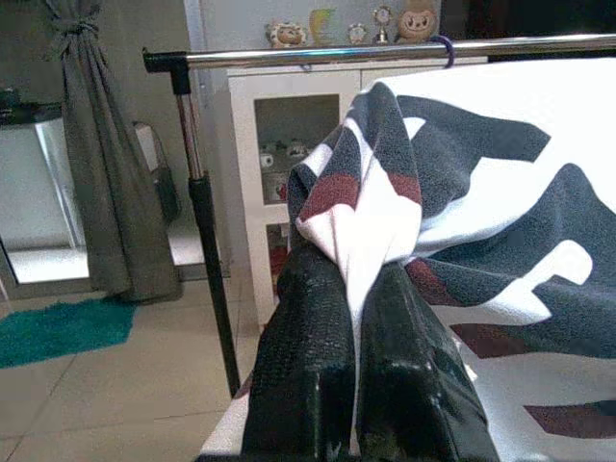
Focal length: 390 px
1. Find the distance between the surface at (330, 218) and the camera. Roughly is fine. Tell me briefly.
Around 78 mm.
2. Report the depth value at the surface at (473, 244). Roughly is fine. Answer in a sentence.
It's about 101 mm away.
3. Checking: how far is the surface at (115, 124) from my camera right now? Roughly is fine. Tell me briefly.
1169 mm or so.
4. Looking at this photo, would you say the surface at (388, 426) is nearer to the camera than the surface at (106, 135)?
yes
